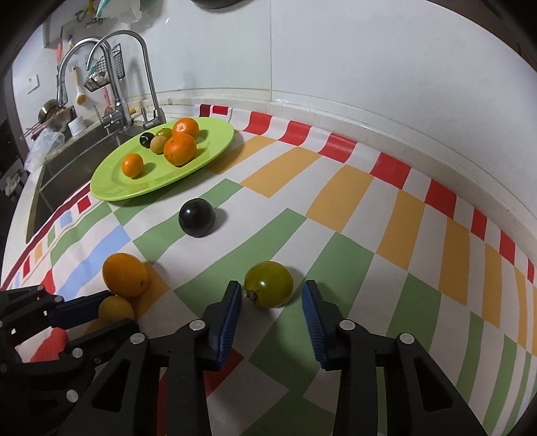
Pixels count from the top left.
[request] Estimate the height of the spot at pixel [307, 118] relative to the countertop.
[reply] Its height is 3.0 cm.
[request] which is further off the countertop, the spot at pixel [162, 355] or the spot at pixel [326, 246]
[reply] It's the spot at pixel [162, 355].
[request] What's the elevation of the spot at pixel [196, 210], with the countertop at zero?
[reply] Its height is 2.2 cm.
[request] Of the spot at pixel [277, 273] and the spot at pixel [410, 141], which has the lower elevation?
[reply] It's the spot at pixel [277, 273].
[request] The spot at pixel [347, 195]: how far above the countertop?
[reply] Its height is 0.0 cm.
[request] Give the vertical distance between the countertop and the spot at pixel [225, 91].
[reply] Its height is 5.4 cm.
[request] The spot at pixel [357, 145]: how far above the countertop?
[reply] Its height is 1.6 cm.
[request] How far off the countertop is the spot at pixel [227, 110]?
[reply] Its height is 2.3 cm.
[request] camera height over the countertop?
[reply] The camera is at 12.4 cm.
